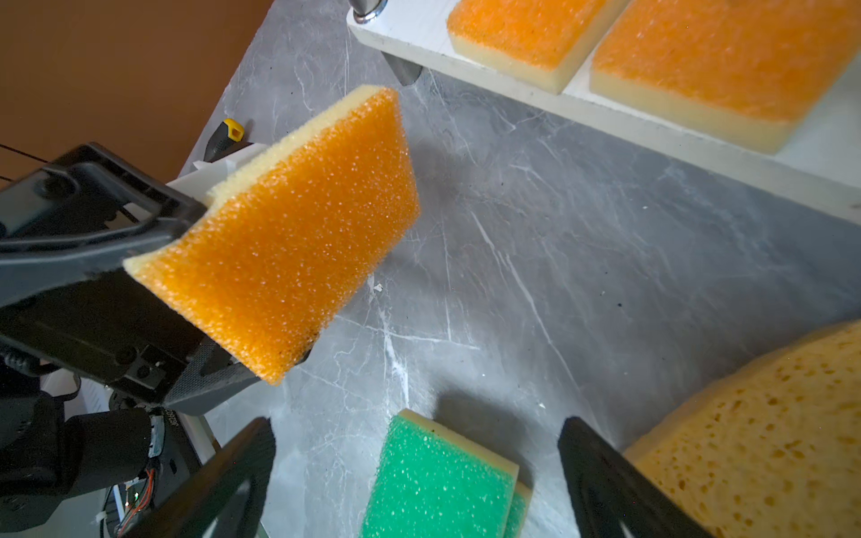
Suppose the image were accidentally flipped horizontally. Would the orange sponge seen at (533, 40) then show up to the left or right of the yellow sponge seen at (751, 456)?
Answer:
right
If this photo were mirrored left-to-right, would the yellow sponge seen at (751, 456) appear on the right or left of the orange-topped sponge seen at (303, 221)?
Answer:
left
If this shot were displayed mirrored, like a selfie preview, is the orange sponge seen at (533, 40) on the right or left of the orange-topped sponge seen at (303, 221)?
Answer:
left
